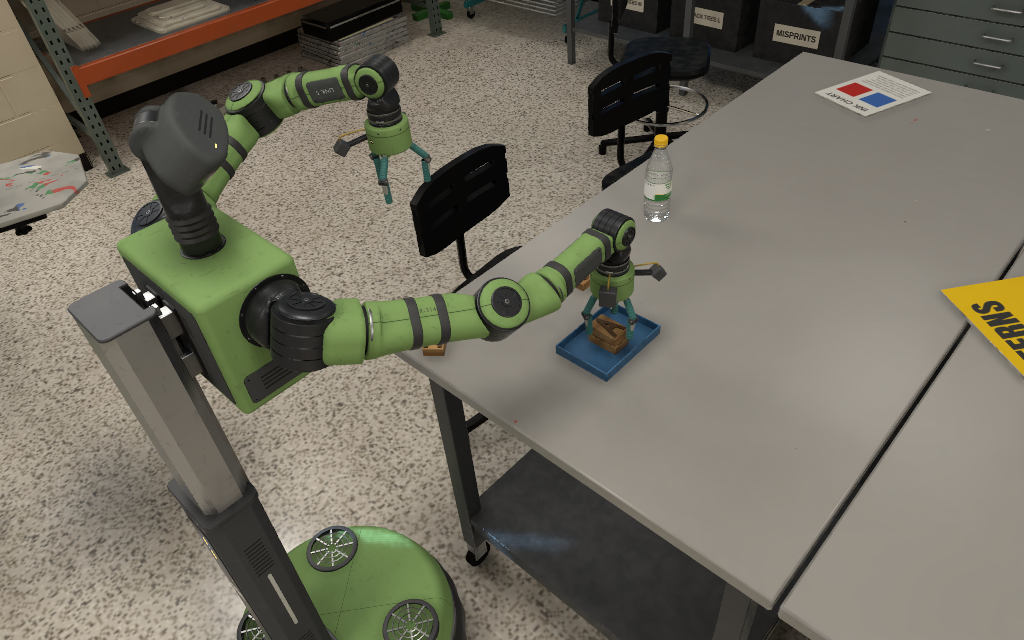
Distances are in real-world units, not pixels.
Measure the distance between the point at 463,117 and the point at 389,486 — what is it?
8.747 ft

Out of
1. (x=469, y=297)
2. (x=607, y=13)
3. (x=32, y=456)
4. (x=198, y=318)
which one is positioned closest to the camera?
(x=198, y=318)

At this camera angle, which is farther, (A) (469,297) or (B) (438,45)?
(B) (438,45)

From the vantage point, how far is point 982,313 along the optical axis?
1.46 meters

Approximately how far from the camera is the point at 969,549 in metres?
1.09

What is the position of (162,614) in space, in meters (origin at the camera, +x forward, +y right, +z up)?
(2.095, -1.010, -0.851)

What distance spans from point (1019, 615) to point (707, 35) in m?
3.87

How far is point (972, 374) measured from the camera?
135.0 centimetres

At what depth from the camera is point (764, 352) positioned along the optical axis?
1434 mm

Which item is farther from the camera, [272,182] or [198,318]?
[272,182]

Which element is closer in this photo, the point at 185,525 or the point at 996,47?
the point at 185,525

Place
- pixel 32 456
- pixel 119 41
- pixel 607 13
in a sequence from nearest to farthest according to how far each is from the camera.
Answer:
pixel 32 456 < pixel 119 41 < pixel 607 13

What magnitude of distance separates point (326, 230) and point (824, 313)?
2.60 m

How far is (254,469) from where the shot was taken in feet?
8.10

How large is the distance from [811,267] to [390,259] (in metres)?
2.11

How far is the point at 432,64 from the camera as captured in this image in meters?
5.02

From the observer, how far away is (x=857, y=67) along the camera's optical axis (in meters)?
2.38

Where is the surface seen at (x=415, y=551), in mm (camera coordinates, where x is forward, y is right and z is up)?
(1920, -256, -613)

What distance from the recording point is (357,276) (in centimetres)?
324.7

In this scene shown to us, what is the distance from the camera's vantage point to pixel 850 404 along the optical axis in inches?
51.92

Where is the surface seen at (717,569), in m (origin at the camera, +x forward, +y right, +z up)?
(1.112, 0.315, -0.383)

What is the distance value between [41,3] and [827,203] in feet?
12.39

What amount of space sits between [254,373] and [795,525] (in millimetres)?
878
